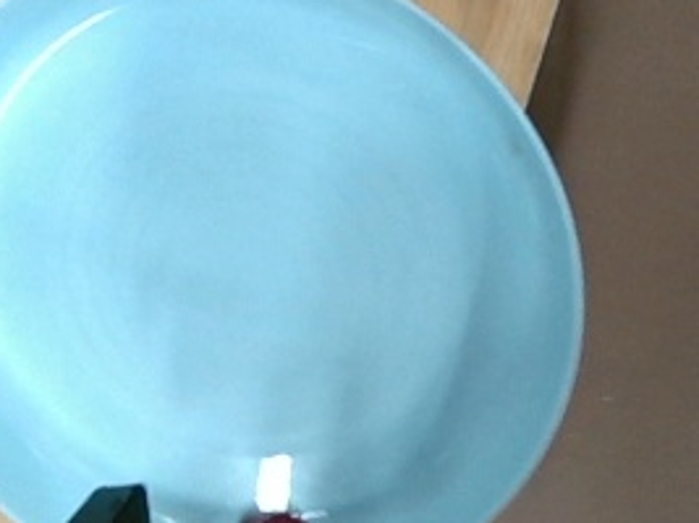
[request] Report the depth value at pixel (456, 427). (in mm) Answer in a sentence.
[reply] Pixel (456, 427) sits about 268 mm away.
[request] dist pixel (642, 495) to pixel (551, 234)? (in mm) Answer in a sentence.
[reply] It comes to 270 mm.
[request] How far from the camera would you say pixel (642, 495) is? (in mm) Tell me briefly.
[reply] Around 469 mm.
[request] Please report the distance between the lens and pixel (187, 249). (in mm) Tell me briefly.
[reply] Maybe 273 mm.
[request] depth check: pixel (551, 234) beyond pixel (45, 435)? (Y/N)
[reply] N.
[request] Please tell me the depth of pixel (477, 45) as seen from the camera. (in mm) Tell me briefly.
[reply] Around 248 mm.
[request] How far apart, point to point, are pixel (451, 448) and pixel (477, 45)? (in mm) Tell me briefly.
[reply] ~104 mm
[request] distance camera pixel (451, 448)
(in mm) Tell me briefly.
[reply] Depth: 269 mm.
